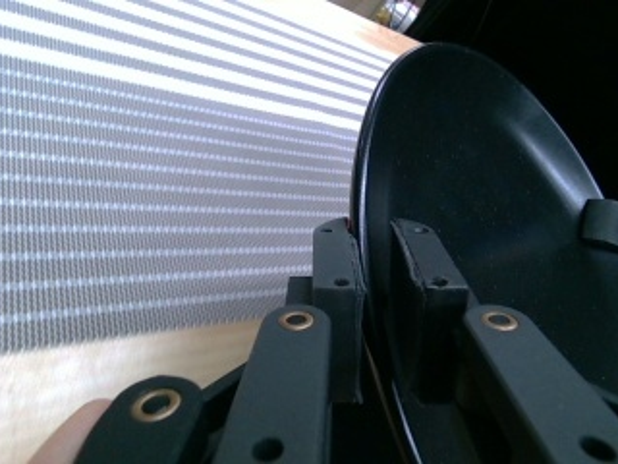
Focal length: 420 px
From where the picture was taken, the surface at (371, 260) is about 11.2cm away.
Looking at the surface at (593, 300) and the surface at (313, 39), the one further back is the surface at (313, 39).
The distance of the surface at (22, 236) from the surface at (371, 260) is about 14.6cm.
Of the surface at (22, 236) and the surface at (201, 155), the lower depth value goes to the surface at (22, 236).
When the surface at (194, 29) and the surface at (275, 273) are compared by distance to the camera, the closer is the surface at (275, 273).
